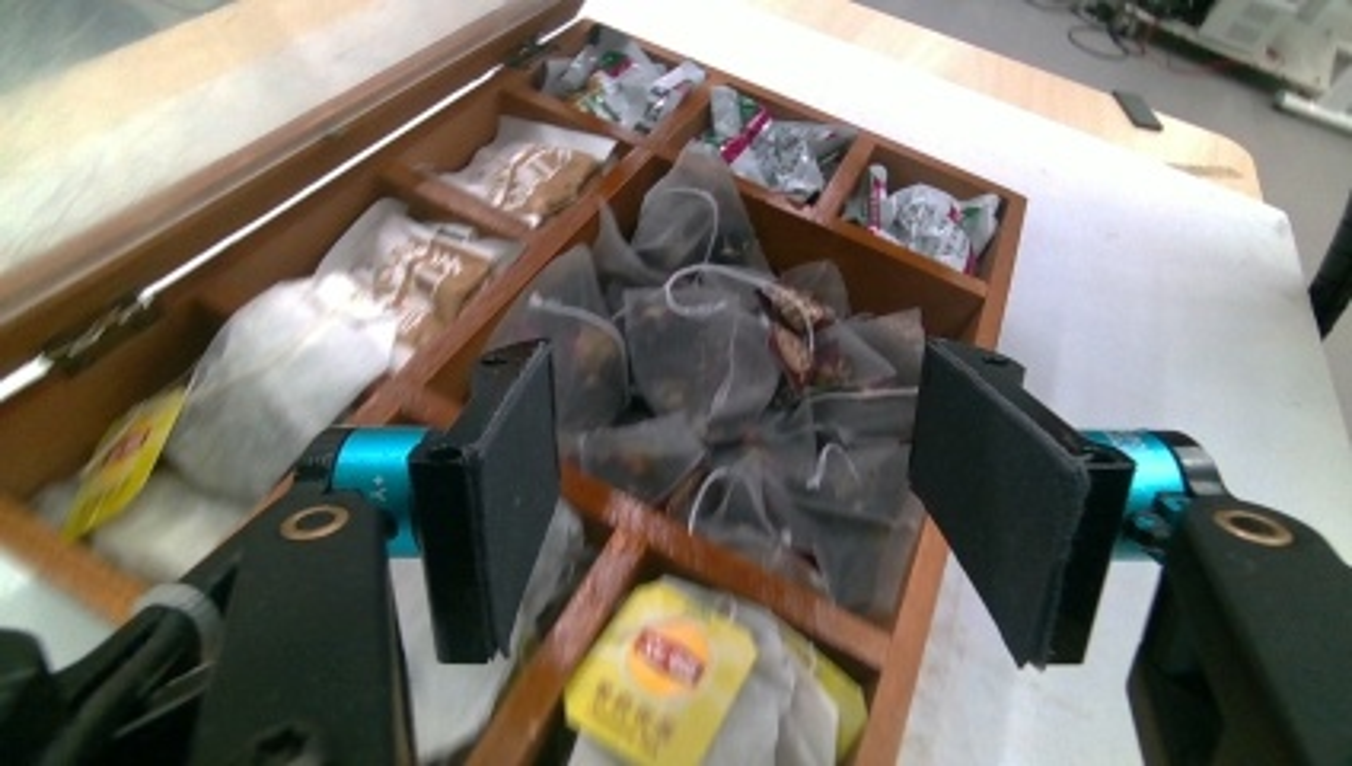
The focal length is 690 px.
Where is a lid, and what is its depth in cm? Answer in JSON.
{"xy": [176, 103], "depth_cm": 29.8}
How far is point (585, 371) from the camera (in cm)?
18.0
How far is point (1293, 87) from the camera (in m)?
2.113
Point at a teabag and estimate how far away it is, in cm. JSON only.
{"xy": [301, 346], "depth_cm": 16.1}
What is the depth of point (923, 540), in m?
0.158
